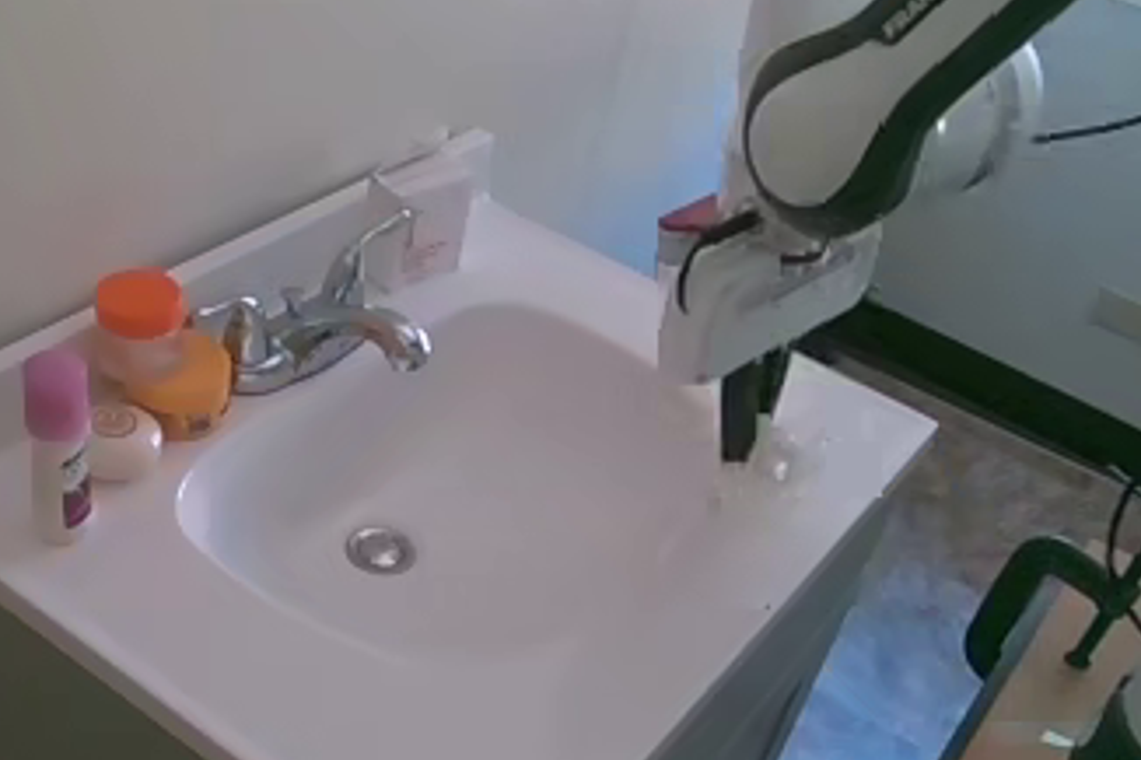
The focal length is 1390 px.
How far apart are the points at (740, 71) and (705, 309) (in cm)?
14.0
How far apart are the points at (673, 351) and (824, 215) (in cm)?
16.2
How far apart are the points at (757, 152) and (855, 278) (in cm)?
25.2
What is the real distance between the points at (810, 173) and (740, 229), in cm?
13.8
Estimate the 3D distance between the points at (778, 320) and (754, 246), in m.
0.061
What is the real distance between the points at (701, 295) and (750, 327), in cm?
5.6
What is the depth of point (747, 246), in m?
0.850
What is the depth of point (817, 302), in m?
0.917
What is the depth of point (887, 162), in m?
0.678
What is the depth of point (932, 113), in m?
0.657
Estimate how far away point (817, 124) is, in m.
0.686
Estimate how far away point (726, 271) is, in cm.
82.5
